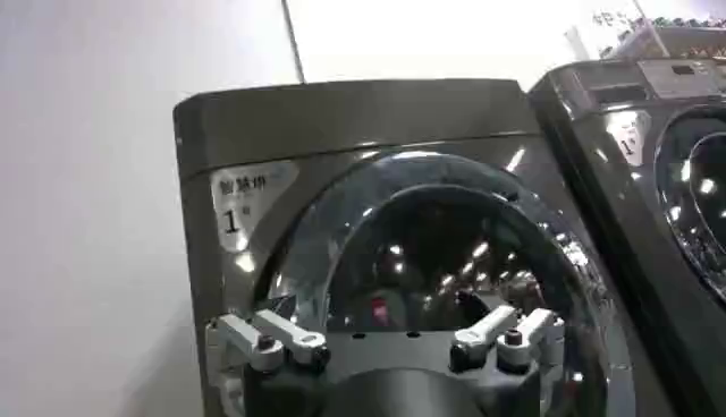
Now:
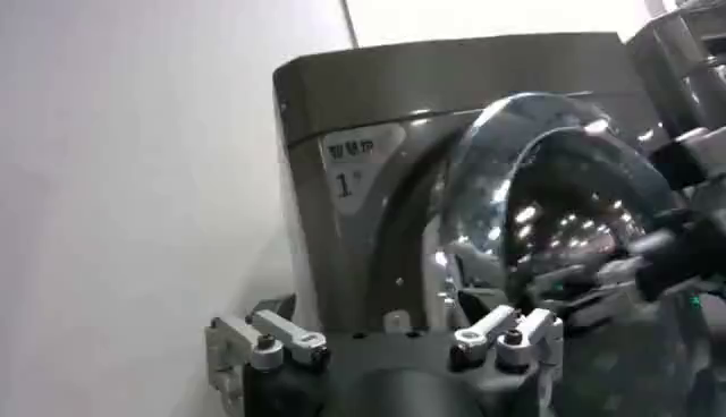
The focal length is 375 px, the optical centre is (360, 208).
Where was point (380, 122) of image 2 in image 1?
[275, 160]
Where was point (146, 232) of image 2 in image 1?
[68, 266]
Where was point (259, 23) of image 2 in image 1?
[206, 57]
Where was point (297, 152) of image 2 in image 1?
[188, 188]
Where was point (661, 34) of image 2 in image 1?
[558, 83]
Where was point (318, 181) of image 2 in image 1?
[206, 217]
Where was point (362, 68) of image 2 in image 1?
[261, 107]
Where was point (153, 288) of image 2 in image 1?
[70, 326]
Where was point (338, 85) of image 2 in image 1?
[235, 122]
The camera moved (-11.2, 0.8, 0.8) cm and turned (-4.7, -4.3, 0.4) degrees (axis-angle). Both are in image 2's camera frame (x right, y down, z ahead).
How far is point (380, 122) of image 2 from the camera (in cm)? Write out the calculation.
Match in image 1: (275, 160)
Lens distortion: small
With the camera's turn undone = (275, 160) rotated by (4.7, 4.3, -0.4) degrees = (303, 130)
Parallax in x = 303 - 380 = -77 px
Pixels from centre = 303 - 360 = -57 px
Depth = (focal length × move right - pixels from centre × move ahead) / parallax = (375 × (-11.2) - (-57) × 0.8) / (-77) = (-4200 - (-45.6)) / (-77) = -4154.4 / (-77) = 54.0 cm
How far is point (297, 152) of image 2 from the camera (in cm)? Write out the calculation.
Match in image 1: (188, 188)
Lens distortion: small
With the camera's turn undone = (188, 188) rotated by (4.7, 4.3, -0.4) degrees = (220, 159)
Parallax in x = 220 - 297 = -77 px
Pixels from centre = 220 - 360 = -140 px
Depth = (focal length × move right - pixels from centre × move ahead) / parallax = (375 × (-11.2) - (-140) × 0.8) / (-77) = (-4200 - (-112)) / (-77) = -4088 / (-77) = 53.1 cm
